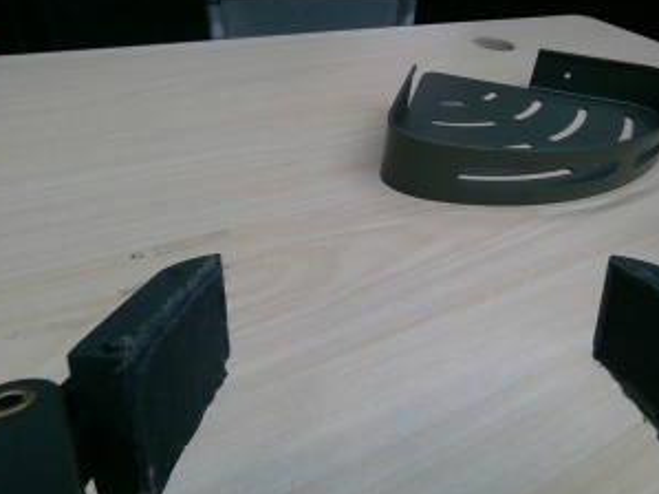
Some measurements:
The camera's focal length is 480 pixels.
Question: Given point 100,82 and point 250,479, return the one closer to the camera.
Answer: point 250,479

Question: I want to know how far point 71,148 is from the camera.
Answer: 13.2 inches

Question: How far is point 541,25 from where the picture was taken?
Answer: 24.2 inches

